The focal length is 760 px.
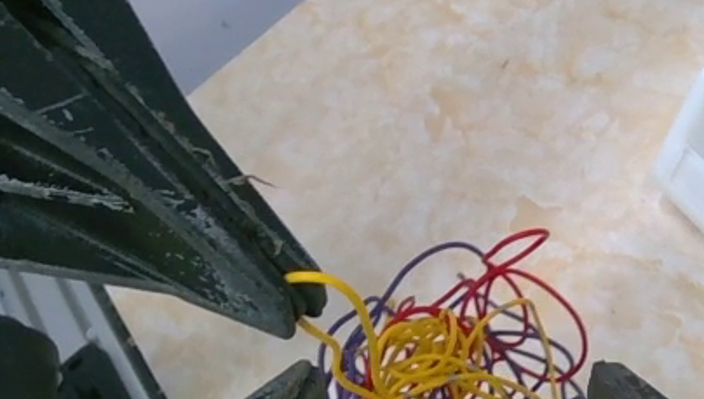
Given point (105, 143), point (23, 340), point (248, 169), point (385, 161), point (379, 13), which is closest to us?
point (105, 143)

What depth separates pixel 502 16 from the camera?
0.557 m

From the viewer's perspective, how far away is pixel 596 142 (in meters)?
0.457

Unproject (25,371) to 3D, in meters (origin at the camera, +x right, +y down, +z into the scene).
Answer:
(-0.157, 0.085, 0.392)

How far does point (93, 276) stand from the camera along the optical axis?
16.1cm

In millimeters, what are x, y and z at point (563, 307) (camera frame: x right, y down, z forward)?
(118, 60, 404)

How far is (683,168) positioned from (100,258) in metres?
0.308

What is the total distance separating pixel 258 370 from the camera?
1.561 feet

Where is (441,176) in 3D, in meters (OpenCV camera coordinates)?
(0.060, -0.015, 0.497)

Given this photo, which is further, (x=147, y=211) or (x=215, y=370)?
(x=215, y=370)

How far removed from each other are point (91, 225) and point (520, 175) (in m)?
0.348

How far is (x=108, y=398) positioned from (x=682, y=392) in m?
0.356

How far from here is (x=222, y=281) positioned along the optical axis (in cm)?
14.3

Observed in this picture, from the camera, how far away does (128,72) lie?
13.6 cm

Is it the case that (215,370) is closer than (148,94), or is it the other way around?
(148,94)

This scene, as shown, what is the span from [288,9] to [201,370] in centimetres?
36.2

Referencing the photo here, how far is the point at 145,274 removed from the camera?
6.14 inches

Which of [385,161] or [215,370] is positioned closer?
[215,370]

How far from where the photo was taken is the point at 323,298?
0.148 metres

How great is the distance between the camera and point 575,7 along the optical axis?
0.530 meters

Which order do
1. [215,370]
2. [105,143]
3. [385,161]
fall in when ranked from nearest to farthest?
[105,143], [215,370], [385,161]

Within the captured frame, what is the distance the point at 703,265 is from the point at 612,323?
5.8 cm

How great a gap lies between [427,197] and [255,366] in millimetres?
152
